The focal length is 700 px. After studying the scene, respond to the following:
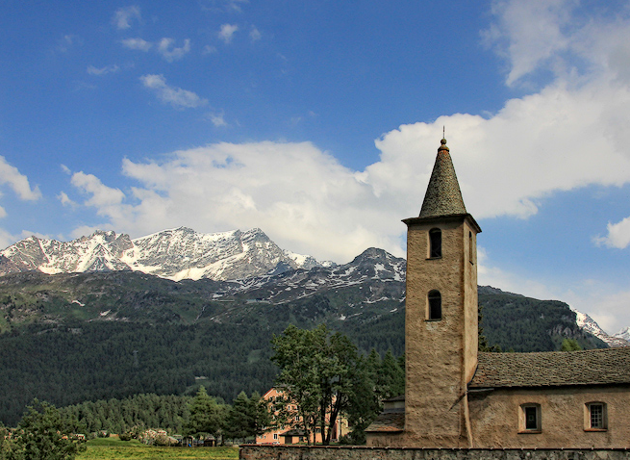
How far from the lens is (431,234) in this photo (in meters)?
36.6

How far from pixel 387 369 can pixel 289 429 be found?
27.1 metres

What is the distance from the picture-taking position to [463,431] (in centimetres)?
3317

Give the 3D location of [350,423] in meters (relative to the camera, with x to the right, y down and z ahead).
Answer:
(3.10, 16.83, 60.06)

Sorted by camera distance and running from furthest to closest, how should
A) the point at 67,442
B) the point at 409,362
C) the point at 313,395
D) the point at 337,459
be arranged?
the point at 313,395
the point at 409,362
the point at 337,459
the point at 67,442

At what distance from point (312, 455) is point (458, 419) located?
25.4 ft

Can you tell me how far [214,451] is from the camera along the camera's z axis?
63.4m

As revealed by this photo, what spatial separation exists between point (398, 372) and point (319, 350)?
30911 millimetres

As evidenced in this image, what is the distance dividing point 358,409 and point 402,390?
1501cm

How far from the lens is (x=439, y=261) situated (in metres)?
35.9

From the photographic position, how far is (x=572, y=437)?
3218cm

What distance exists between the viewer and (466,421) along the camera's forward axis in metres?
33.5

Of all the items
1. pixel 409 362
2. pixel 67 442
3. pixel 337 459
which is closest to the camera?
pixel 67 442

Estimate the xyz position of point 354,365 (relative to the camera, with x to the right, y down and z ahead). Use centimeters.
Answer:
(285, 976, 4996)

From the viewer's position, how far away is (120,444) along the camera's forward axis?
75.8m

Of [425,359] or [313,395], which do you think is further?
[313,395]

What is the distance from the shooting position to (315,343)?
4725cm

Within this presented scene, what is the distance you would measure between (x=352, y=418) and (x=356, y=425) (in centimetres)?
203

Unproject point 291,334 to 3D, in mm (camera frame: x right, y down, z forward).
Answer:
(-1530, 7026, 46815)

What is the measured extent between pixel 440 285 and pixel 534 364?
6.41 m

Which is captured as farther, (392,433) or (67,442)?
(392,433)

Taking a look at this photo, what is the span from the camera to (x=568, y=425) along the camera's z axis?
32356 millimetres
